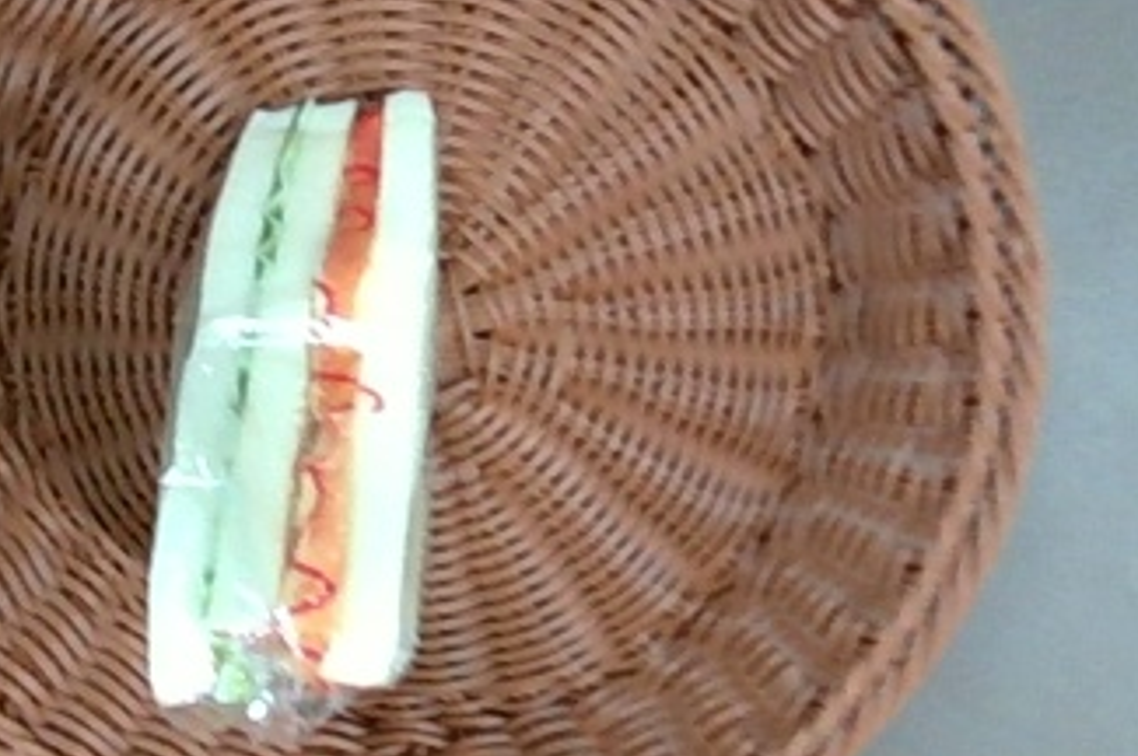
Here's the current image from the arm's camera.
Which one is physically more compact, the basket seen at (859, 68) or the sandwich?
sandwich
To bring the basket seen at (859, 68) to the sandwich, is the motion to the right or to the left in the image?
left
With the sandwich as the reference, is the basket seen at (859, 68) down or up on screen?
up
